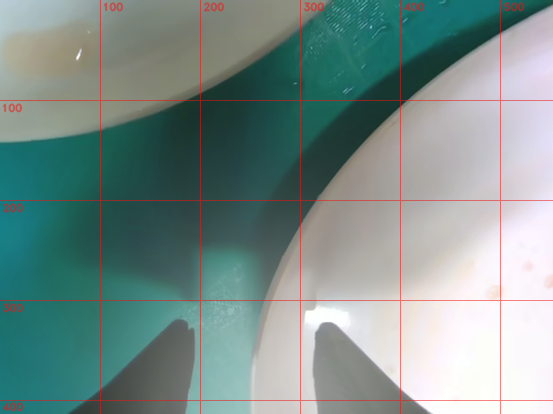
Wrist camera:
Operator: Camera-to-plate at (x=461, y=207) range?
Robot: Around 0.100 meters
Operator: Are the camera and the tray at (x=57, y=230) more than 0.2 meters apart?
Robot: No
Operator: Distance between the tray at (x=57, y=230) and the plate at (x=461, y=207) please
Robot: Around 0.107 meters
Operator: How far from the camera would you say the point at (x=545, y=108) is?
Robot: Around 0.093 meters
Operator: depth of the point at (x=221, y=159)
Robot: Around 0.094 meters
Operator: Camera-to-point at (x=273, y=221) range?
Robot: Around 0.100 meters
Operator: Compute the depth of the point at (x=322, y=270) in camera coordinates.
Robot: Around 0.100 meters
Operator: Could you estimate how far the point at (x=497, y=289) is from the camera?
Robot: Around 0.109 meters
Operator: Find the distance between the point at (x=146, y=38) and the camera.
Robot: Around 0.079 meters
